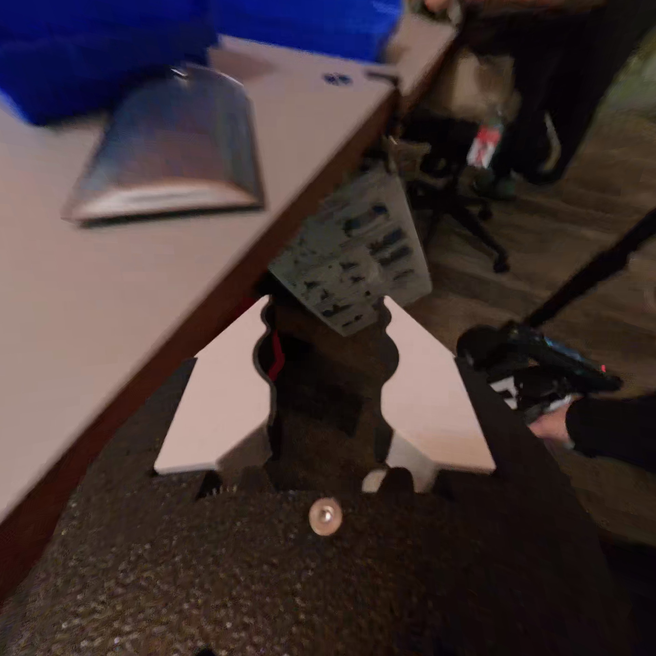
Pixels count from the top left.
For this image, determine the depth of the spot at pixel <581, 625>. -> I'd estimate 1.6in.
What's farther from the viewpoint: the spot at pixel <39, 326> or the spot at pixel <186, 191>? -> That would be the spot at pixel <186, 191>.
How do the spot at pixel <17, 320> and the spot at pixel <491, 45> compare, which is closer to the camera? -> The spot at pixel <17, 320>, I think.
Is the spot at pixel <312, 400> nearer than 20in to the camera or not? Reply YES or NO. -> NO
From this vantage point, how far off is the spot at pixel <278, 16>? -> 14.9in, roughly.
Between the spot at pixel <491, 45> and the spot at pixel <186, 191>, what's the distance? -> Best guess: 33.7in.
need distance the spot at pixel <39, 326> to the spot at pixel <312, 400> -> approx 30.1in
